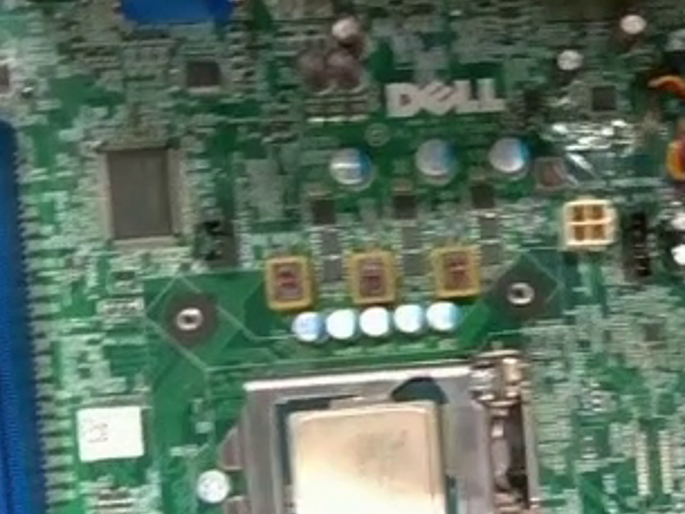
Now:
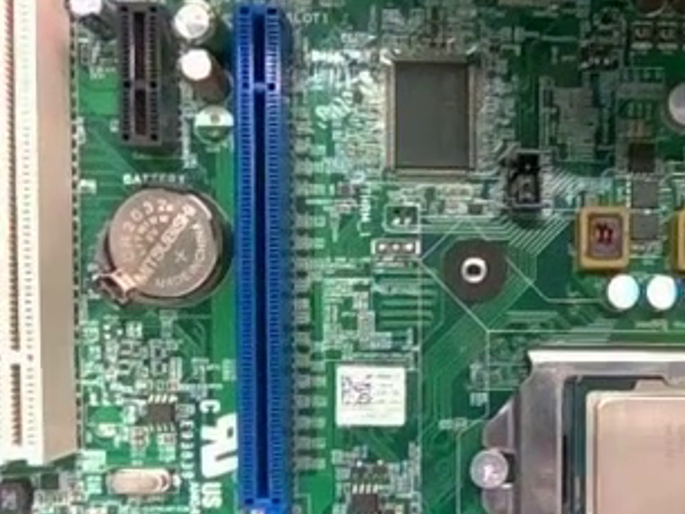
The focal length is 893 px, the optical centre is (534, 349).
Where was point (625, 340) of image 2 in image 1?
[324, 366]
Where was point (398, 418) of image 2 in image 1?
[137, 450]
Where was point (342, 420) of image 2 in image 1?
[87, 456]
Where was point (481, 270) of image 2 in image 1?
[196, 318]
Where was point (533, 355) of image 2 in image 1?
[247, 386]
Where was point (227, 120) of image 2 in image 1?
out of view
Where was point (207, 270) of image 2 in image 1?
out of view
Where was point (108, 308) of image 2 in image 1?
out of view
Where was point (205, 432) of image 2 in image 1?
out of view
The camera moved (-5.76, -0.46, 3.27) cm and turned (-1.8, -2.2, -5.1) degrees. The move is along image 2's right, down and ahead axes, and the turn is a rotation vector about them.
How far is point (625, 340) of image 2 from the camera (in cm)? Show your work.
Match in image 1: (324, 366)
Lens distortion: small
With the camera's turn undone = (324, 366) rotated by (1.8, 2.2, 5.1) degrees = (360, 321)
Disparity in x = 360 − 625 = -265 px
Pixels from centre = 360 − 534 = -174 px
Depth = (focal length × move right − pixels from centre × move ahead) ÷ disparity = (893 × (-5.76) − (-174) × 3.27) ÷ (-265) = (-5143.68 − (-568.98)) ÷ (-265) = -4574.7 ÷ (-265) = 17.3 cm
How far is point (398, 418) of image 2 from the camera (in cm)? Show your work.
Match in image 1: (137, 450)
Lens distortion: small
With the camera's turn undone = (137, 450) rotated by (1.8, 2.2, 5.1) degrees = (172, 387)
Disparity in x = 172 − 398 = -226 px
Pixels from centre = 172 − 534 = -362 px
Depth = (focal length × move right − pixels from centre × move ahead) ÷ disparity = (893 × (-5.76) − (-362) × 3.27) ÷ (-226) = (-5143.68 − (-1183.74)) ÷ (-226) = -3959.94 ÷ (-226) = 17.5 cm
